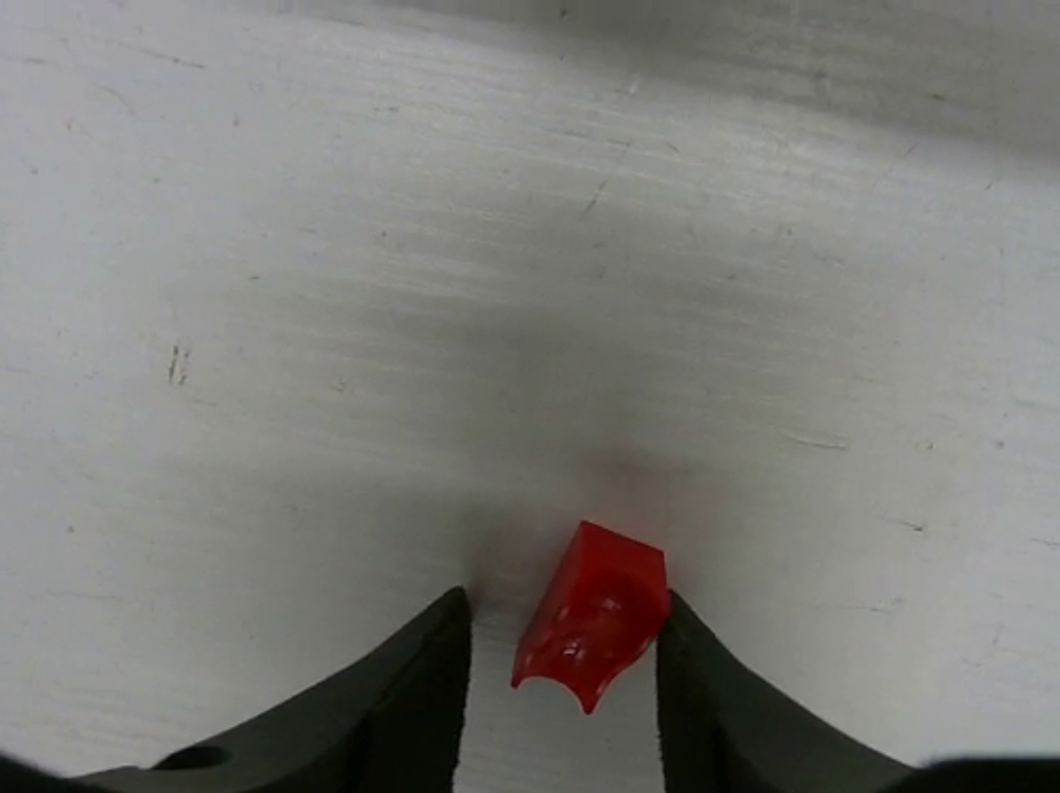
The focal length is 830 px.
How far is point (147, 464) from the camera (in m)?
0.139
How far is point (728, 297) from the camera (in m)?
0.125
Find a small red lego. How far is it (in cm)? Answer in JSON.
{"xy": [604, 612], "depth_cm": 13.6}
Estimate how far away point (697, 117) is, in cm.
11.4
